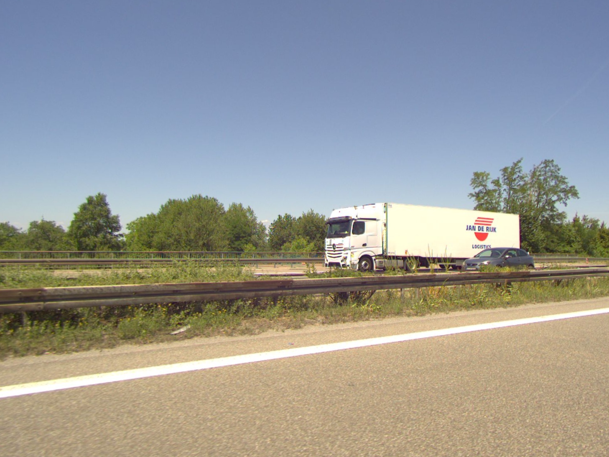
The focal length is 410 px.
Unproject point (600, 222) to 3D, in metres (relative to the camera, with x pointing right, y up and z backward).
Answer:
(44.79, 0.82, -62.21)

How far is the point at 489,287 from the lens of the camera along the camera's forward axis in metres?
11.5

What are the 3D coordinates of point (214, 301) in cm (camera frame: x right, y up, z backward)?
(-160, -125, -731)

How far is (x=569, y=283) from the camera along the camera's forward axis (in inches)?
523

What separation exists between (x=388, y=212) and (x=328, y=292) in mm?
16594

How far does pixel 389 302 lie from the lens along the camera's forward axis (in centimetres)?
877

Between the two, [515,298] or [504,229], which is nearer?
[515,298]

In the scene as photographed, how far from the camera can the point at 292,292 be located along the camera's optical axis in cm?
830

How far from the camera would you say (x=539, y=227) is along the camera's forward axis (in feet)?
170

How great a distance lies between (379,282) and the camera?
29.7 feet

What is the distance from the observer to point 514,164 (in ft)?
185

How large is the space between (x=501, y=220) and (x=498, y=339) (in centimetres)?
2715

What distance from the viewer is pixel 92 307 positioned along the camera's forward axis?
240 inches

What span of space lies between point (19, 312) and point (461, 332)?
6625 mm

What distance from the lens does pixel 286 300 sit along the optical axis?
7.92 metres

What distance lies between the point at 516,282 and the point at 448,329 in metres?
6.44

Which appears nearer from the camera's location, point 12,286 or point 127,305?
point 12,286

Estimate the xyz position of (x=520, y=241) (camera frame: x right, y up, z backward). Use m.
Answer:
(16.75, -0.94, -31.83)

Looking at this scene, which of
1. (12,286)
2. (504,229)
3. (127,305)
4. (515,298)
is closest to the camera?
(12,286)

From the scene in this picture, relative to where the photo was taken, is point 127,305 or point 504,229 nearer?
point 127,305

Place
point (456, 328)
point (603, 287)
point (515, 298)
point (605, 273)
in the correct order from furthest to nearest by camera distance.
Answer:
point (605, 273) > point (603, 287) > point (515, 298) > point (456, 328)

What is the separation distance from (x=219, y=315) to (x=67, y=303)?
2.28 metres

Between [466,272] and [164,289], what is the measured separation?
7.65m
